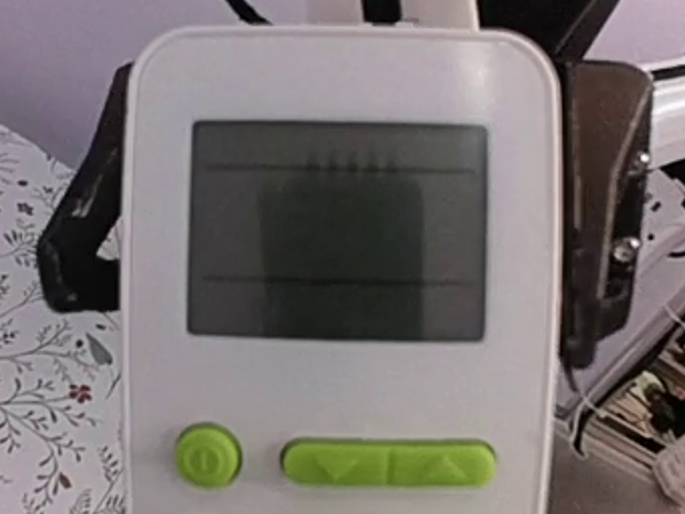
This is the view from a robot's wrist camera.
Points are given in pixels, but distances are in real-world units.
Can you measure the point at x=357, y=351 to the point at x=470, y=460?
2.0 centimeters.

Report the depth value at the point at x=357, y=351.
8.3 centimeters.

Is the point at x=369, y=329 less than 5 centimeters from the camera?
Nope.

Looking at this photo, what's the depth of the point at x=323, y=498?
8.4 centimeters.

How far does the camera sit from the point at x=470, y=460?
8.3 centimeters.

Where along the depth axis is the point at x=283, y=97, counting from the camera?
8.3 centimeters.

